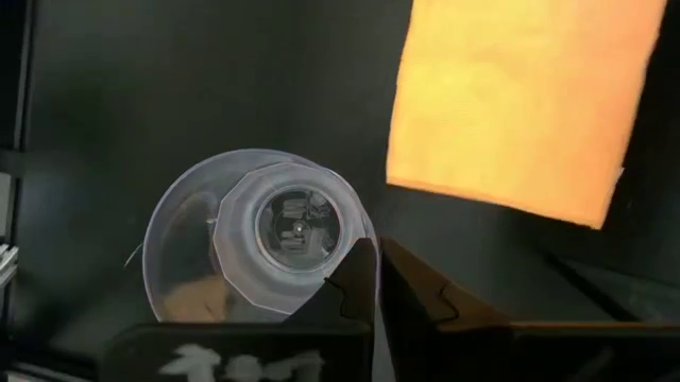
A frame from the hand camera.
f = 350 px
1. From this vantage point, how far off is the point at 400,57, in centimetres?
About 29.8 centimetres
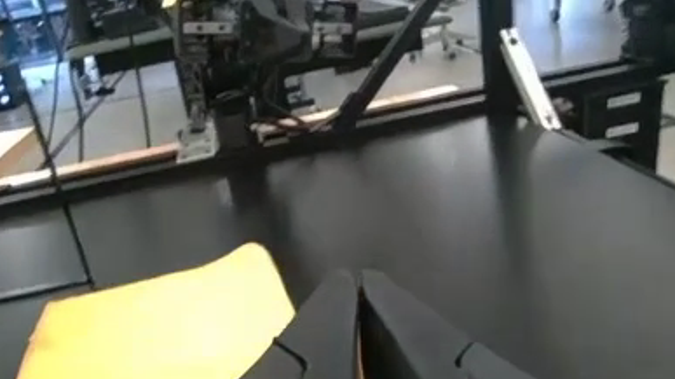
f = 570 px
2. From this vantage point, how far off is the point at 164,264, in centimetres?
About 49.9 centimetres
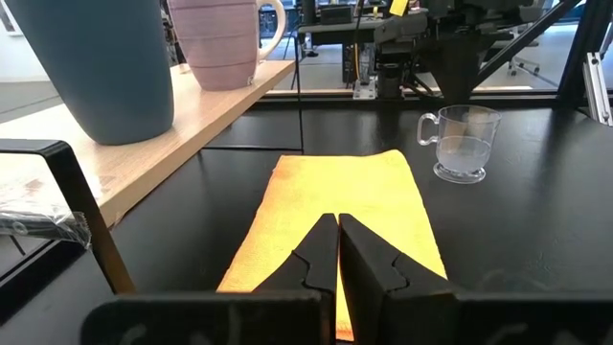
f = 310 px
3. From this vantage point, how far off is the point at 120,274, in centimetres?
About 14.5 centimetres
